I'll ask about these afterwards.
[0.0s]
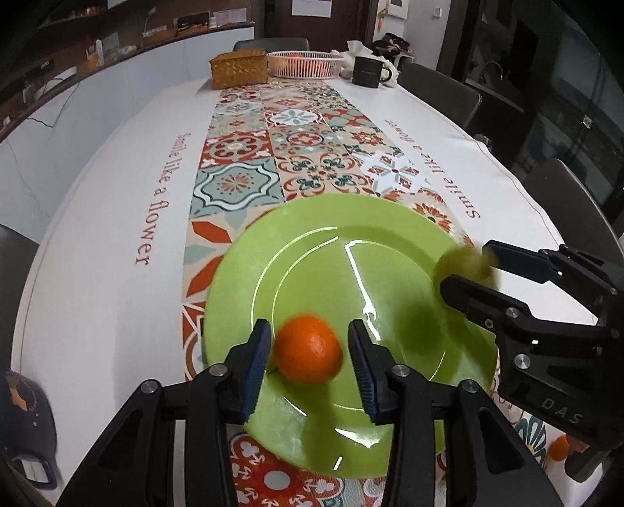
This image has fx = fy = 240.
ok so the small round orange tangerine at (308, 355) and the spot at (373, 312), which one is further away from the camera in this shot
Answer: spot at (373, 312)
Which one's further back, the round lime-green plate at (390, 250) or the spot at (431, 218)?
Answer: spot at (431, 218)
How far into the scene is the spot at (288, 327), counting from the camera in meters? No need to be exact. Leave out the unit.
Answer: 0.12
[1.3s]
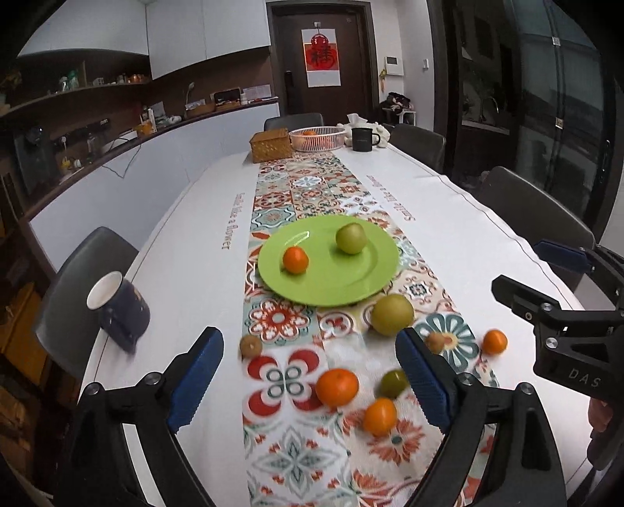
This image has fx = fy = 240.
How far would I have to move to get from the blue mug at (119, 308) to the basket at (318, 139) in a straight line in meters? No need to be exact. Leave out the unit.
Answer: 0.91
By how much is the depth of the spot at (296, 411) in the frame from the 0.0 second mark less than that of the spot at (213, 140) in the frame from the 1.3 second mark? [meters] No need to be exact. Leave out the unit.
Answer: 1.58
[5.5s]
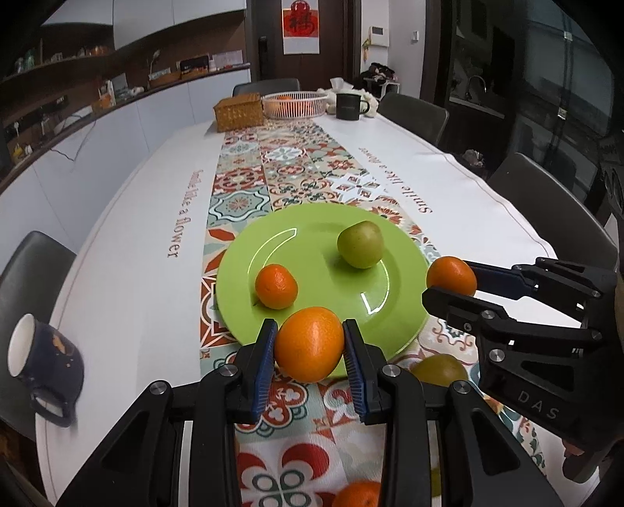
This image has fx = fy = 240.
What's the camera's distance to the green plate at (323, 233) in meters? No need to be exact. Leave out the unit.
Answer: 0.29
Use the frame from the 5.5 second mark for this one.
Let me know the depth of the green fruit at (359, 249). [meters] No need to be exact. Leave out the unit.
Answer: 0.23
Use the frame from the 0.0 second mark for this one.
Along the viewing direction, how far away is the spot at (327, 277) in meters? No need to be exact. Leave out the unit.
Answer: 0.18
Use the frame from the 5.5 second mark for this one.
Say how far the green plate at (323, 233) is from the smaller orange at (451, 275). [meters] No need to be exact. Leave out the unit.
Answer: 0.19
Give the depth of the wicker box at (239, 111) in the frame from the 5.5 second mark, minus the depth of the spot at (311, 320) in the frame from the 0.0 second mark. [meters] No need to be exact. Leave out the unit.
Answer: 0.51
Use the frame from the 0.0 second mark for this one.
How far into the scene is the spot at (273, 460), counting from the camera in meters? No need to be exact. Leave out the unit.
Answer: 0.11
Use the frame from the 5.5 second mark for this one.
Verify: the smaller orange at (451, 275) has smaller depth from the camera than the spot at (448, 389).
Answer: No.
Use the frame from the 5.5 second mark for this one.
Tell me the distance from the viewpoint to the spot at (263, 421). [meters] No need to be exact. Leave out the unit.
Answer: 0.16
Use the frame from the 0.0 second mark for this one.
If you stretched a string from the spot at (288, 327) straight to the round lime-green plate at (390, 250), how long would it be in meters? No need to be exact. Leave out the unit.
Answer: 0.12
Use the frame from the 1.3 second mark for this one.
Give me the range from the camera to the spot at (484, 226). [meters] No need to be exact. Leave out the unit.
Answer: 0.43
